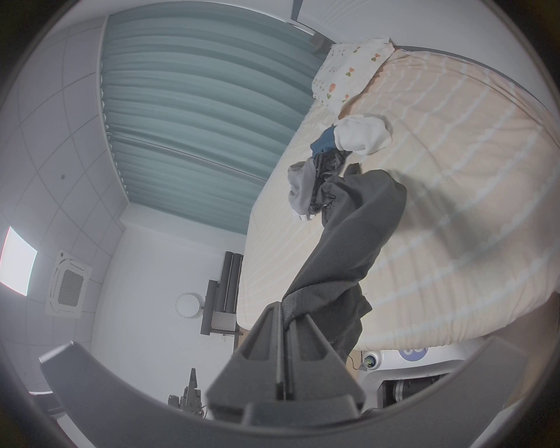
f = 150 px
When you look at this picture and think about how far things are from the camera, which would you say is nearer, pixel <299, 211> or pixel <365, 127>? Tell me briefly.

Should be pixel <365, 127>.

Seen from the camera, which is farther off, pixel <190, 323> or pixel <306, 123>? Answer in a sentence.

Pixel <190, 323> is the more distant one.

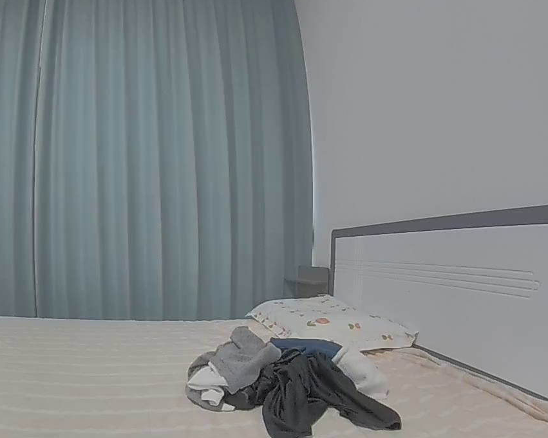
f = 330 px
When you look at this picture and think about how far things are from the camera, which would you say is nearer, pixel <286, 104> or pixel <80, 174>? Tell me briefly.

Should be pixel <80, 174>.

Seen from the camera, which is farther off, pixel <260, 137> or pixel <13, 405>? Answer in a sentence.

Pixel <260, 137> is the more distant one.

